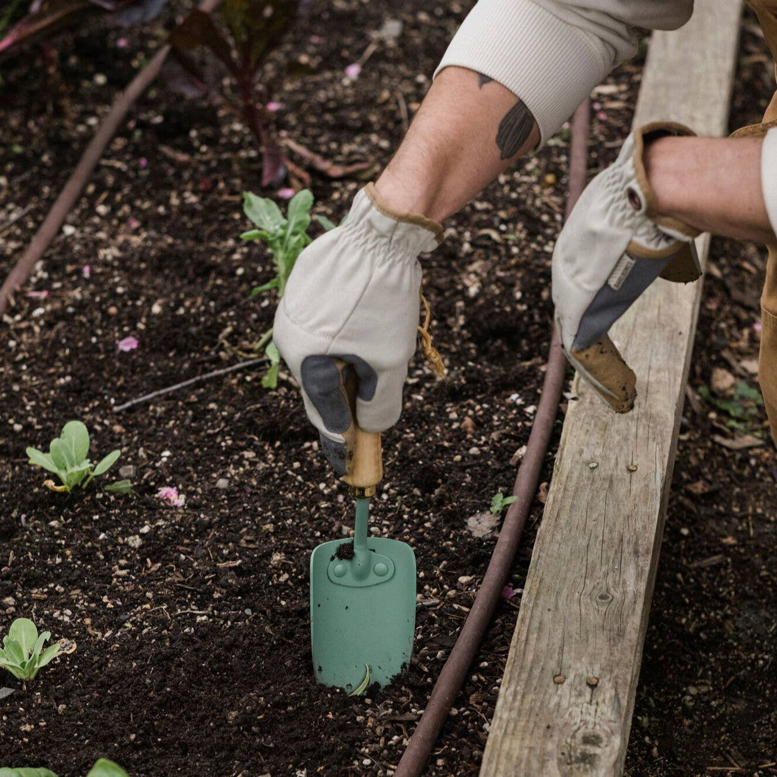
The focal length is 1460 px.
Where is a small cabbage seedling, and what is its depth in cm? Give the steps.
Position in the image: (282, 252)
Opposite edges: (268, 388), (297, 192)
Size in the image = √((297 − 268)² + (388 − 192)²) = 198 px
Real size ≈ 18.5 cm
Depth = focal length × real size ÷ size in the image = 1460 × 18.5 ÷ 198 = 136.4 cm
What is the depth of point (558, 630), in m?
1.124
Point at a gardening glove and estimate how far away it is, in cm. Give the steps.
Position in the image: (615, 264)
Opposite edges: (592, 385), (648, 124)
Size in the image = √((648 − 592)² + (385 − 124)²) = 267 px
Real size ≈ 17.8 cm
Depth = focal length × real size ÷ size in the image = 1460 × 17.8 ÷ 267 = 97.3 cm
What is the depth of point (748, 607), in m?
1.342
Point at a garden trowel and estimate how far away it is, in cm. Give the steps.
Position in the image: (361, 581)
Opposite edges: (352, 369), (361, 690)
Size in the image = √((361 − 352)² + (690 − 369)²) = 321 px
Real size ≈ 26.1 cm
Depth = focal length × real size ÷ size in the image = 1460 × 26.1 ÷ 321 = 118.7 cm
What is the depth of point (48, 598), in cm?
122.1
